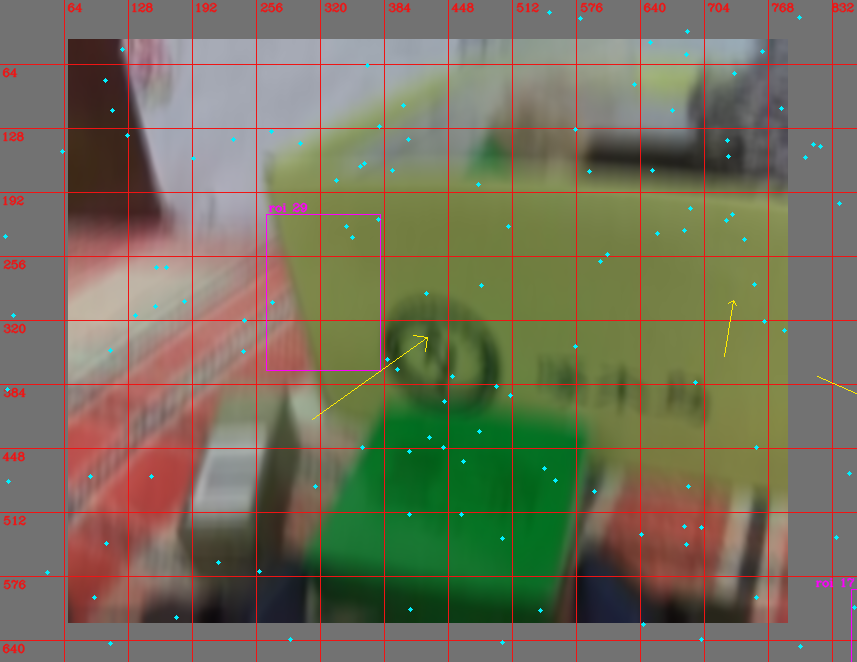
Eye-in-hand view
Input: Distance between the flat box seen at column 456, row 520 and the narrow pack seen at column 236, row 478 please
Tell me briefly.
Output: Around 66 mm.
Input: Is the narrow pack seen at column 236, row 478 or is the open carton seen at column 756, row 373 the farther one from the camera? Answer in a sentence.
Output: It would be the narrow pack.
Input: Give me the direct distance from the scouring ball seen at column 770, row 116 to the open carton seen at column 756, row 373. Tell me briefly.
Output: roughly 63 mm
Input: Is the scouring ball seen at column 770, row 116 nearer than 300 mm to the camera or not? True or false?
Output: true
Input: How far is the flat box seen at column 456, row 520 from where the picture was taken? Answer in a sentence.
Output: That's 141 mm.
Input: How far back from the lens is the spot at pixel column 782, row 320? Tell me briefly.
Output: Roughly 139 mm from the viewpoint.
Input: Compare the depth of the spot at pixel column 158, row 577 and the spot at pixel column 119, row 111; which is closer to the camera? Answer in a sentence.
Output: The spot at pixel column 158, row 577 sits closer.
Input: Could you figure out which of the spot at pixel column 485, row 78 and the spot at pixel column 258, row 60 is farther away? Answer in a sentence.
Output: The spot at pixel column 258, row 60 is further away.
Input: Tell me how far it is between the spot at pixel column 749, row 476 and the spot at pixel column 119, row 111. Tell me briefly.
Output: ~438 mm
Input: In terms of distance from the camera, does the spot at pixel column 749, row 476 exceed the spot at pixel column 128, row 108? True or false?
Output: false
